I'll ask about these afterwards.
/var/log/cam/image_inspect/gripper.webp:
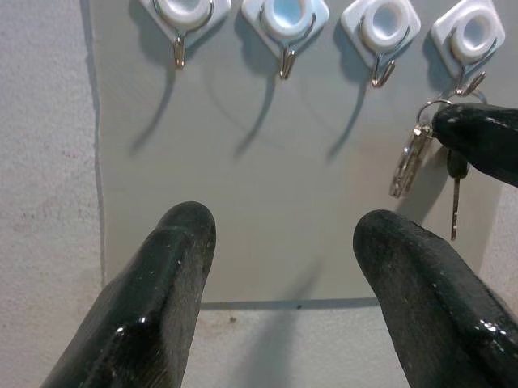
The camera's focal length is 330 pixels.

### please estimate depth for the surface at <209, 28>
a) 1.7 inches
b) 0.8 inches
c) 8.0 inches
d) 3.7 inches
c)

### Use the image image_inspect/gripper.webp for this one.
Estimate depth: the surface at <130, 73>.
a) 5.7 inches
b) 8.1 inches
b)

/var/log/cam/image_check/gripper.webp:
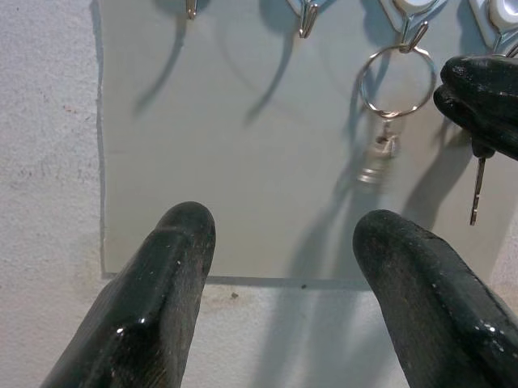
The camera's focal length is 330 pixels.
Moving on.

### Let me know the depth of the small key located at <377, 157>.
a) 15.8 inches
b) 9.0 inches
b)

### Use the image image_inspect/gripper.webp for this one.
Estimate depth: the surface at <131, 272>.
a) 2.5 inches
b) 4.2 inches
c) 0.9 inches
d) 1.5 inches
a)

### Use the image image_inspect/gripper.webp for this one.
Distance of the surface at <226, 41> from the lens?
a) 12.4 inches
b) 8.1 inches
b)

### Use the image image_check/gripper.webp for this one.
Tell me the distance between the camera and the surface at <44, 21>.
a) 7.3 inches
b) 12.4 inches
a)

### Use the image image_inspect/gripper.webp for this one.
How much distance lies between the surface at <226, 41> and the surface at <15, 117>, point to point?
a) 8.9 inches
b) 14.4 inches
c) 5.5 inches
c)

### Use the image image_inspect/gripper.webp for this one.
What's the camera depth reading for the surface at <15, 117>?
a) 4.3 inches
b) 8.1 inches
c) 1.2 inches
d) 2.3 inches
b)

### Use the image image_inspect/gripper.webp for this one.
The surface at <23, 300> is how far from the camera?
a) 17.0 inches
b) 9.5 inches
b)

